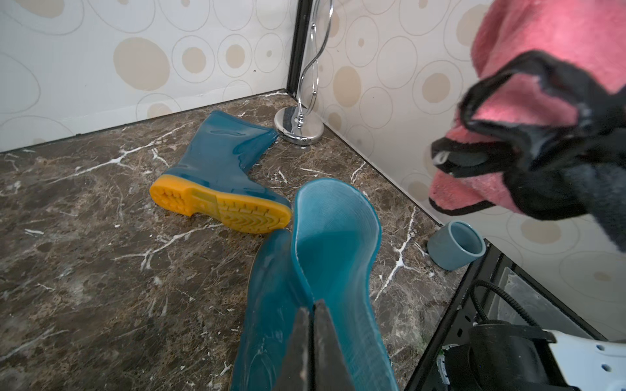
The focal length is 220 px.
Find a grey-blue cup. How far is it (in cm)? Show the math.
Location: (455, 246)
Edges: (435, 263), (476, 230)
Apparent size = sqrt((476 - 435)^2 + (263 - 230)^2) = 53 px
Physical size: about 10.1 cm
Distance from the camera = focal length * physical size / apparent size = 220 * 10.1 / 53 = 41.9 cm
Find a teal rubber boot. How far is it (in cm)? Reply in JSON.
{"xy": [207, 185], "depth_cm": 37.0}
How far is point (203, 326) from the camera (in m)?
0.310
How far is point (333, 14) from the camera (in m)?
0.595
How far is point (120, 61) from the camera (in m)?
0.458
